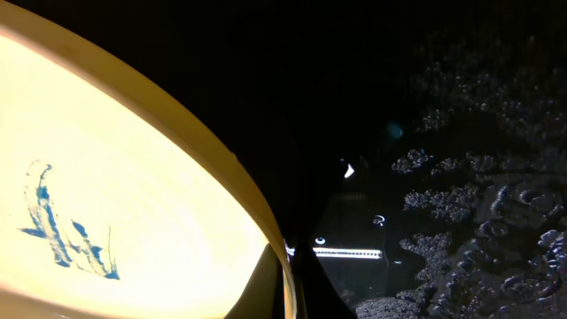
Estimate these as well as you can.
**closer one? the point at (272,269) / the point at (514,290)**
The point at (272,269).

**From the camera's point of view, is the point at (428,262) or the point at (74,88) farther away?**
The point at (428,262).

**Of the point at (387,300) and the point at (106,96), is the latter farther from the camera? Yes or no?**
No.

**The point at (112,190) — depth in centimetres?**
10.0 centimetres.

